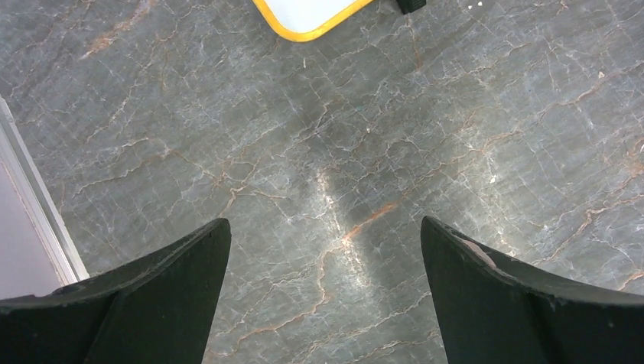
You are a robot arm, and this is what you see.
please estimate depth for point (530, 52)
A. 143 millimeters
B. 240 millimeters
B.
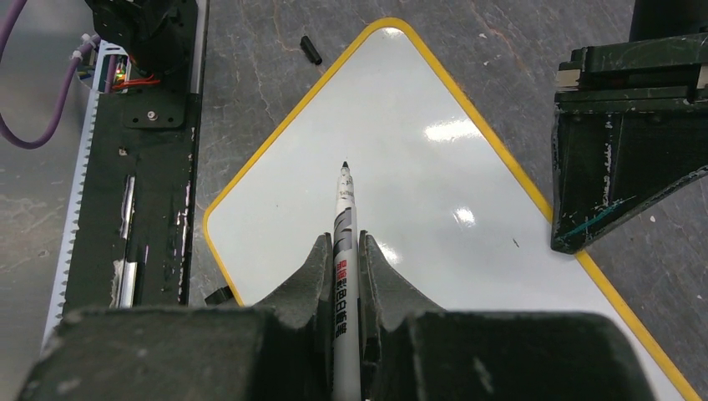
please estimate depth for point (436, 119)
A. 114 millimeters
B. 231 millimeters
B.
